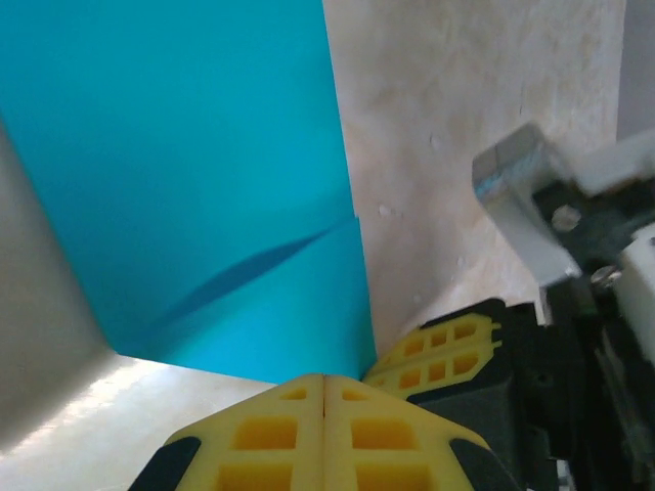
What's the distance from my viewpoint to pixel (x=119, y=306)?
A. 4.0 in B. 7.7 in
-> A
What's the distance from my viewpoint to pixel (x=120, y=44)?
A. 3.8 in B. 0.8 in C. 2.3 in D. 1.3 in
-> A
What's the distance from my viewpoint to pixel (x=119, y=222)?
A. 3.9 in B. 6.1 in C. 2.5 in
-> A
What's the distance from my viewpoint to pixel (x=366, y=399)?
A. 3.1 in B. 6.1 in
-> A
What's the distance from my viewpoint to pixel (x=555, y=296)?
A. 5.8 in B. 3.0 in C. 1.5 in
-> A
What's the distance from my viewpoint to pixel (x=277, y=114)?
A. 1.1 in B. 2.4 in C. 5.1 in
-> C
